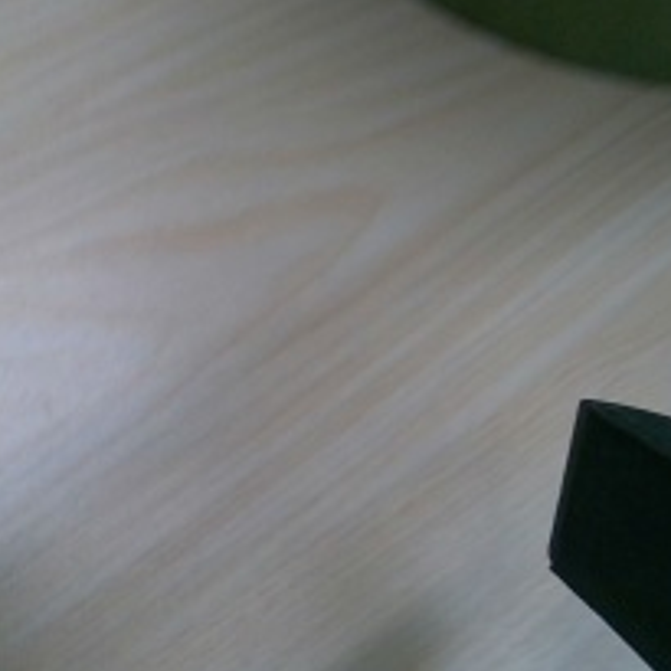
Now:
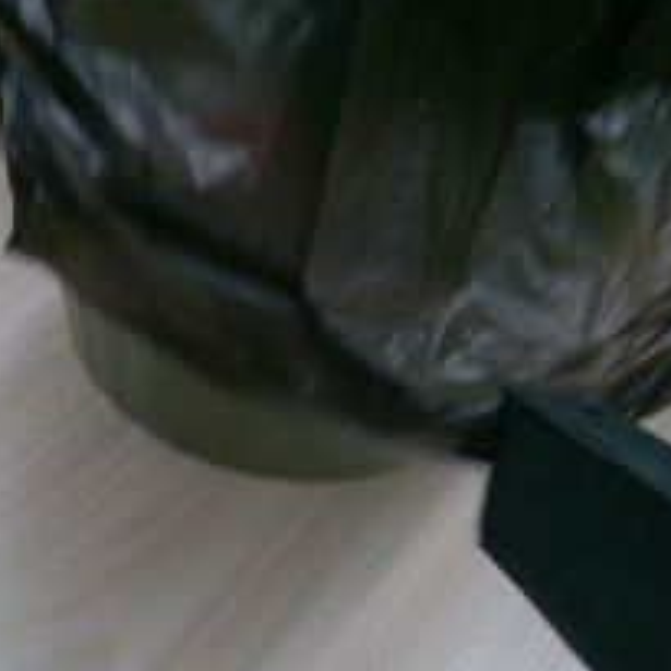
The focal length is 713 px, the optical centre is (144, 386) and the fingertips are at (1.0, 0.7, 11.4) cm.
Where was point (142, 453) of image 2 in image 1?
[415, 23]
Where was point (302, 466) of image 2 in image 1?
[636, 61]
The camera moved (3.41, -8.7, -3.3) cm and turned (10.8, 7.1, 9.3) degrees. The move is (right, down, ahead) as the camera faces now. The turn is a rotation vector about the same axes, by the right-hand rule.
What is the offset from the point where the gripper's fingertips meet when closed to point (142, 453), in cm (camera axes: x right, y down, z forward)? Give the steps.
Match in image 1: (415, 23)
Lens distortion: small
Corrected for the turn = (415, 23) rotated by (-10.8, -7.1, -9.3) degrees = (257, 160)
Parallax in y = 160 - 453 = -293 px
Pixels from centre = 160 - 386 = -226 px
Depth = (focal length · move down - pixels from centre · move ahead) / parallax = (713 · (-8.7) - (-226) · (-3.3)) / (-293) = (-6203.1 - 745.8) / (-293) = -6948.9 / (-293) = 23.7 cm
Right of the camera = (x - centre x) · depth / focal length = (142 - 144) · 23.7 / 713 = -0.1 cm
Down from the camera = (y - centre y) · depth / focal length = (453 - 386) · 23.7 / 713 = 2.2 cm
From the fingertips = (right, down, depth) - fingertips = (-0.1, 2.2, 23.7) - (1.0, 0.7, 11.4) = (-1.1, 1.5, 12.3) cm
Between the fingers? no
